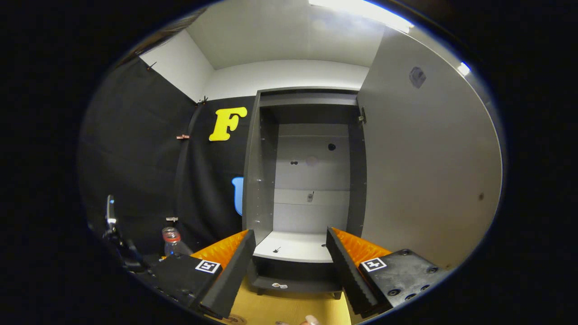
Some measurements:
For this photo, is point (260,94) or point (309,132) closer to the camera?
point (260,94)
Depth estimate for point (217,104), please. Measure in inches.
38.1 inches
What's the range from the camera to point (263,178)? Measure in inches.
19.5 inches
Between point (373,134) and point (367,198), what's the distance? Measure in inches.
7.4 inches
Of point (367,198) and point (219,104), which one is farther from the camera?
point (219,104)
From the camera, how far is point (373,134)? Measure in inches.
12.2 inches
